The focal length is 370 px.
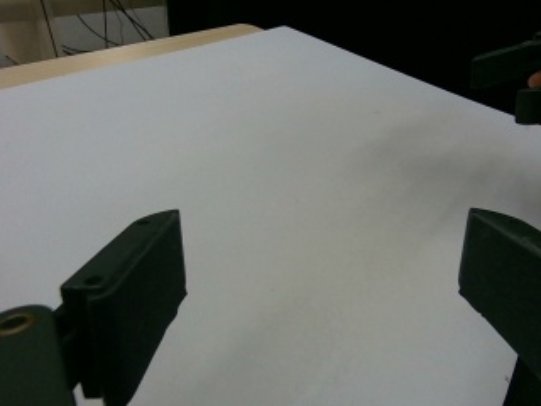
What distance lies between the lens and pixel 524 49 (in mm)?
268

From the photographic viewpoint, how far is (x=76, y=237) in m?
0.27

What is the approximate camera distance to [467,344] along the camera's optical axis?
233 millimetres

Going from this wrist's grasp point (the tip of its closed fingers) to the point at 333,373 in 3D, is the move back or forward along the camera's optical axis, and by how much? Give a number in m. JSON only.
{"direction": "forward", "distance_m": 0.101}

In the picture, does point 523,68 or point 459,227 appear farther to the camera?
point 459,227

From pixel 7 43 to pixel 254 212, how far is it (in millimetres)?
2204

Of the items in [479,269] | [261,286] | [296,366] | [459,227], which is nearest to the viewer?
[479,269]

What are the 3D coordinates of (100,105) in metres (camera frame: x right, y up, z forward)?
(-0.181, 0.104, 0.404)

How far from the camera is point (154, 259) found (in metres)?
0.08

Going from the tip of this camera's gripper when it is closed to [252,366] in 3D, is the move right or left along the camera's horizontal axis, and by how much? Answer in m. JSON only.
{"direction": "left", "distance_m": 0.027}

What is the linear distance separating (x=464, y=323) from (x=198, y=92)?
1.219 ft

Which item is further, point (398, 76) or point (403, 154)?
point (398, 76)

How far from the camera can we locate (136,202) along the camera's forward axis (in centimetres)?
30.1

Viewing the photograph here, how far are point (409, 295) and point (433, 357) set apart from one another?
0.151ft

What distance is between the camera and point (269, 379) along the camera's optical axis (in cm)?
20.8

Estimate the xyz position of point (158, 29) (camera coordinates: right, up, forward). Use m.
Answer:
(-0.640, 0.992, 2.137)

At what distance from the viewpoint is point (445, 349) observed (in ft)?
0.75

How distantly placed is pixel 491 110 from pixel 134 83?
0.48m

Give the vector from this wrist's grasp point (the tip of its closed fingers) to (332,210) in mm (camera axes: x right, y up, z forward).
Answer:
(37, 1, 205)

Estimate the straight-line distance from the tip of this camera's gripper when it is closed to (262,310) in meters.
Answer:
0.14

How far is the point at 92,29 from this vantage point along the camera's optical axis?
7.006 ft

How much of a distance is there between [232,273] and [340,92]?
330 millimetres

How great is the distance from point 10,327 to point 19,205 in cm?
26.8

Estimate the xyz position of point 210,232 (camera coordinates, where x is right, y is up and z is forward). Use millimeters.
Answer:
(-46, -23, 286)

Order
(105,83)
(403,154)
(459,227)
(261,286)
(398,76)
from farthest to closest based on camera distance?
(398,76)
(105,83)
(403,154)
(459,227)
(261,286)

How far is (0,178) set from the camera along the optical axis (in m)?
0.31
